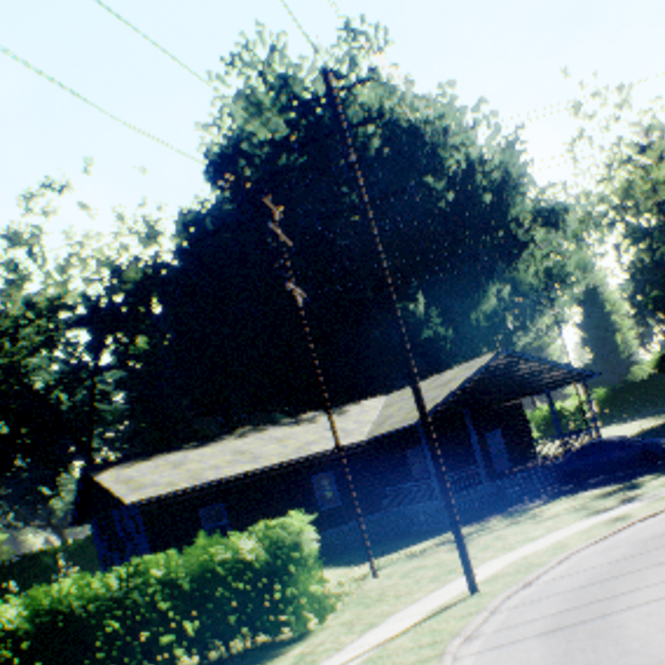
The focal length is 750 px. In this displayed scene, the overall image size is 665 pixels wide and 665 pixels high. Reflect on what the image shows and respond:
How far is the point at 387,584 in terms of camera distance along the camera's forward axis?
20.1m

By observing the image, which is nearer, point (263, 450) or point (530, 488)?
point (530, 488)

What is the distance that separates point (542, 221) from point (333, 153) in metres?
19.5

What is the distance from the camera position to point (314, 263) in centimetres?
4897

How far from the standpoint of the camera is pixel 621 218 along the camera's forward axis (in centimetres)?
4614

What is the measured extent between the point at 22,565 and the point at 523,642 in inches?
3062

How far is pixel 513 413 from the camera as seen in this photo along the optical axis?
39323 millimetres

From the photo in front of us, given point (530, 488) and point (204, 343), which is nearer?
point (530, 488)

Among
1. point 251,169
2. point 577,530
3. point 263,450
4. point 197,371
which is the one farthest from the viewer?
point 251,169

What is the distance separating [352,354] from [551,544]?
30.2 metres

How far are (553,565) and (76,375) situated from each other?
174ft

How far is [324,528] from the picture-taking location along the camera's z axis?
33.1 meters

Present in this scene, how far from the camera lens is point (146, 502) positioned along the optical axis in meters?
30.5

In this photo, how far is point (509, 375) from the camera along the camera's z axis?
3347cm

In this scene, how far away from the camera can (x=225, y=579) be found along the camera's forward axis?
1744 cm

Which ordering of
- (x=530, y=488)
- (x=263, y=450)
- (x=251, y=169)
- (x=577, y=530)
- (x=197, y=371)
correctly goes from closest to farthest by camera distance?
(x=577, y=530) → (x=530, y=488) → (x=263, y=450) → (x=197, y=371) → (x=251, y=169)

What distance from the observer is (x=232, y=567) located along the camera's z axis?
17402 millimetres

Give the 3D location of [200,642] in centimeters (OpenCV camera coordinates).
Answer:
(-286, 707, 1725)

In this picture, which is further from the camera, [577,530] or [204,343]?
[204,343]

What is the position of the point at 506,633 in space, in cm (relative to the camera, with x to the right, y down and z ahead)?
(297, 517, 1203)

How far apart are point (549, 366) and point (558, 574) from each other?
20.7m

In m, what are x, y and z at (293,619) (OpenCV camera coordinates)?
(-0.85, 6.97, 18.00)

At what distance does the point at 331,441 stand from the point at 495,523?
32.2ft
